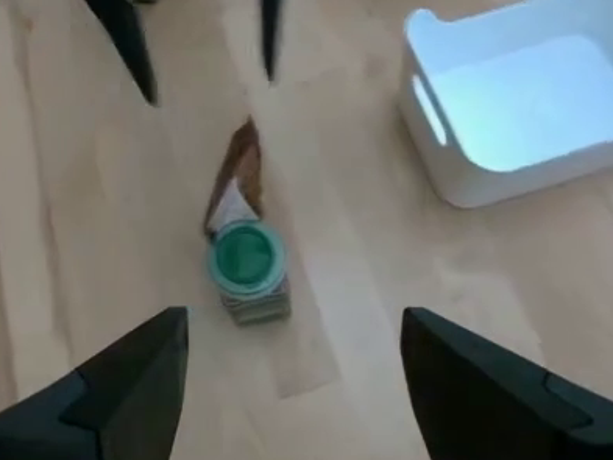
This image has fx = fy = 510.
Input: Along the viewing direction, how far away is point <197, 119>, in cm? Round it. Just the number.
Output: 43
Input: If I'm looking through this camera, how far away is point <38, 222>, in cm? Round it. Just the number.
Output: 40
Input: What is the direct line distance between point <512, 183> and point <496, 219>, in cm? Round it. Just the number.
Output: 5
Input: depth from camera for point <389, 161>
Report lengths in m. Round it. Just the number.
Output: 0.42
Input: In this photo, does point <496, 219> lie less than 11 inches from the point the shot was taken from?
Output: no
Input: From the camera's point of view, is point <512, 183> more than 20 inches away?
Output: no
